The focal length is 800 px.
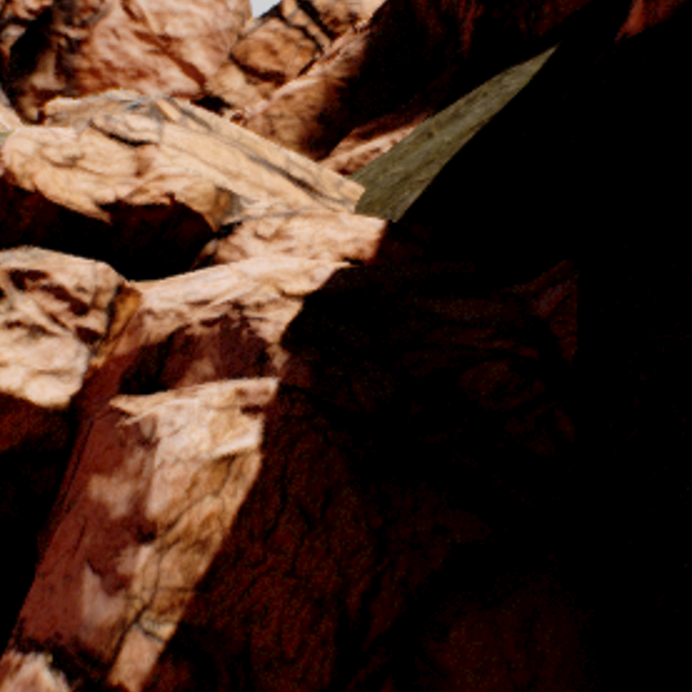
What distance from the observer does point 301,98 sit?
33.8m

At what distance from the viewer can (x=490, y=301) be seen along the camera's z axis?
37.4 feet

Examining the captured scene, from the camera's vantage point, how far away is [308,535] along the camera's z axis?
856 cm

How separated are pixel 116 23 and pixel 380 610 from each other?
193ft

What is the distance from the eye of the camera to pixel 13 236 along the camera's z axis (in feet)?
52.4

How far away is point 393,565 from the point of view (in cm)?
837

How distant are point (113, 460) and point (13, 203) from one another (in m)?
7.80

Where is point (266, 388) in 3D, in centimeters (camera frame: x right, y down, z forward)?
(-101, 49, 986)

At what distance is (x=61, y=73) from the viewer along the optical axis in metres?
55.8

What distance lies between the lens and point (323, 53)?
142 feet

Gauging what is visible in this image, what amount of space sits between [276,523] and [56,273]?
8566 millimetres

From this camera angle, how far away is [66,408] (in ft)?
42.8

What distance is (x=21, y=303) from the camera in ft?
47.5

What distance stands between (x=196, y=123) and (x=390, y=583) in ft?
50.7

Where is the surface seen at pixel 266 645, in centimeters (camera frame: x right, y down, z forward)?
(-82, 292, 815)

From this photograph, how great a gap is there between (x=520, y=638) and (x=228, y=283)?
7.55m

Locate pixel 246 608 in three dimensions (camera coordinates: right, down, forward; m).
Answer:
(-1.04, 2.62, 8.33)
